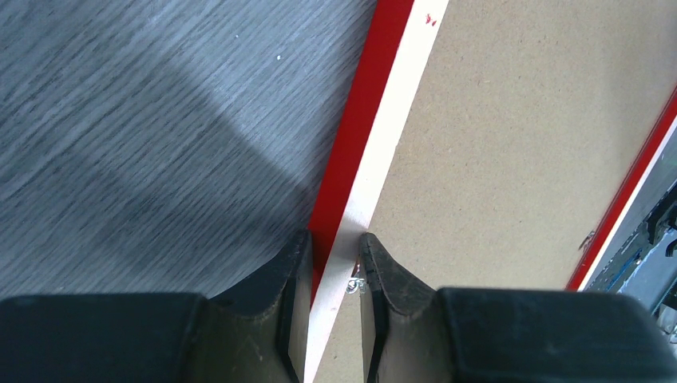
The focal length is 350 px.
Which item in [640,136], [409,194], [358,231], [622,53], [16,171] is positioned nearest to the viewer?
[16,171]

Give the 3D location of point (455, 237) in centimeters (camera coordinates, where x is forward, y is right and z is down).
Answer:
(21.0, 7.2, 2.7)

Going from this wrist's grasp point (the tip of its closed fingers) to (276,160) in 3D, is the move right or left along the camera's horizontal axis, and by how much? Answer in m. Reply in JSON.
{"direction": "left", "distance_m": 0.021}

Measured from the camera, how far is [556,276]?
13.03 inches

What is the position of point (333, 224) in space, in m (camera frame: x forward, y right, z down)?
(0.139, -0.002, 0.012)

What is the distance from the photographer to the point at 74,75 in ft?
0.30

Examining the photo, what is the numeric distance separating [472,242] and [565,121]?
0.330 feet

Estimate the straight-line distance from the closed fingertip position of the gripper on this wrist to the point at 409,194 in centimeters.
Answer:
4.7

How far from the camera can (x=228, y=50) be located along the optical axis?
10.8 cm

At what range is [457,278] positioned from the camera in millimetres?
233

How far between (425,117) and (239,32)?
8.8 cm

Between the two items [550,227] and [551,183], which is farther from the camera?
[550,227]

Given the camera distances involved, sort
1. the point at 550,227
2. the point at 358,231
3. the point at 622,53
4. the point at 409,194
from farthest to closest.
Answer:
the point at 550,227
the point at 622,53
the point at 409,194
the point at 358,231

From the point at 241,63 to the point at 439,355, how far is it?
103mm

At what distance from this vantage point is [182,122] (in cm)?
10.9

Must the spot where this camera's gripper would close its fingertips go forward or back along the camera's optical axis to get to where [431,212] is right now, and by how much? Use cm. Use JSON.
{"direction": "forward", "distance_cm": 3.8}

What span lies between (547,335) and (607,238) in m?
0.39

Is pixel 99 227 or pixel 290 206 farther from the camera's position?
pixel 290 206

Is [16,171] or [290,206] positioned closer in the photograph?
[16,171]

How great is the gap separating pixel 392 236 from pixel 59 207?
0.445 feet

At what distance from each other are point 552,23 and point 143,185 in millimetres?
205

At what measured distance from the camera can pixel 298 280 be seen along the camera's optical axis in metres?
0.10

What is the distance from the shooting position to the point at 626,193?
1.067 ft

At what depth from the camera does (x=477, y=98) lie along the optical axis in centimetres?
17.0

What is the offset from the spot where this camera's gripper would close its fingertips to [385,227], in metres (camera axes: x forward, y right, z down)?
(0.022, 0.026, -0.001)

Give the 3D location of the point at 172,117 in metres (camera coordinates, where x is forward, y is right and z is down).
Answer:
(0.107, -0.052, -0.024)

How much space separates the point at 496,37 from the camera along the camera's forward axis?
0.16 meters
